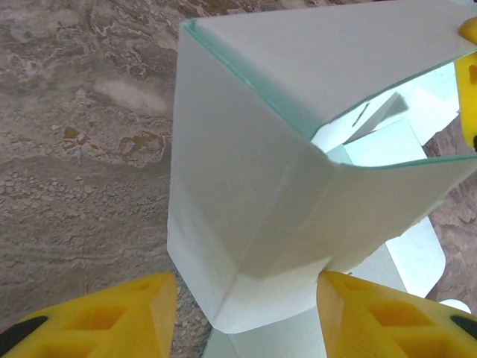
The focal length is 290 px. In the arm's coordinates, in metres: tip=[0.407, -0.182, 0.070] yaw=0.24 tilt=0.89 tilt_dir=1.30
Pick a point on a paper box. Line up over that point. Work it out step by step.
Paper box: pixel (265, 212)
Spot straight below the gripper: (246, 289)
Gap right in the picture ≈ -0.016 m, after correcting for the viewing angle (in raw pixels, the point is right of the landing spot)
Gap up in the picture ≈ 0.017 m
Picture right, in the arm's axes = (cos(yaw), sin(yaw)) = (cos(0.24), sin(0.24)) = (0.971, 0.238)
Picture up, in the arm's axes = (-sin(yaw), cos(yaw)) = (-0.238, 0.971)
Move = gap right × picture right + gap up × picture up = -0.016 × (0.971, 0.238) + 0.017 × (-0.238, 0.971) = (-0.020, 0.013) m
New position = tip + move = (0.407, -0.182) + (-0.020, 0.013) = (0.387, -0.169) m
Length of the move = √((-0.020)² + 0.013²) = 0.024 m
Lined up before moving (within 0.02 m)? 0.024 ≥ 0.02, so no
